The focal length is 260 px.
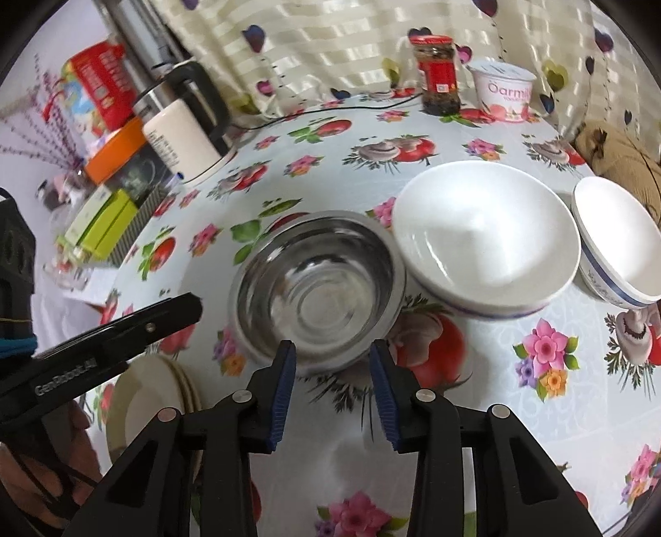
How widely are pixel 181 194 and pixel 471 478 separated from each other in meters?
0.609

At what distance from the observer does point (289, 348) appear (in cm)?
10.6

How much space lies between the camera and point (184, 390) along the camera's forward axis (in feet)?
0.551

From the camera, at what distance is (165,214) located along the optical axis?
0.437 metres

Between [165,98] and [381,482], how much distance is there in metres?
0.609

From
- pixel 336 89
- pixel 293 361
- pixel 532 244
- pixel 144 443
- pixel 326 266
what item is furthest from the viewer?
pixel 336 89

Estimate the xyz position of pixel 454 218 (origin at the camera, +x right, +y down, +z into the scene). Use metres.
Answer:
(0.081, -0.034, 0.153)

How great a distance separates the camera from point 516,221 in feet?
0.443

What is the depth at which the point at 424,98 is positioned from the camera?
32.8 cm

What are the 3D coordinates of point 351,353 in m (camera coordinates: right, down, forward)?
(0.012, 0.046, 0.133)

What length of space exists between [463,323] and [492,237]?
63mm

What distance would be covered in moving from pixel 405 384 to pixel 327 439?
0.097 m

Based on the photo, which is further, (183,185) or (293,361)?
(183,185)

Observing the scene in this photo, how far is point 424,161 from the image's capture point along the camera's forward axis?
269 millimetres

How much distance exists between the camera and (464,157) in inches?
9.98

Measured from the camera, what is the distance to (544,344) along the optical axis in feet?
0.411

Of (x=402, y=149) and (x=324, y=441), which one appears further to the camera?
(x=402, y=149)

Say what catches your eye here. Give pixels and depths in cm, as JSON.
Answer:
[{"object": "large white blue-banded bowl", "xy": [484, 240], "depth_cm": 15.2}, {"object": "shiny round steel bowl", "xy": [318, 285], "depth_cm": 20.2}, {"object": "stacked cream plates", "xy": [144, 397], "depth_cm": 18.3}]
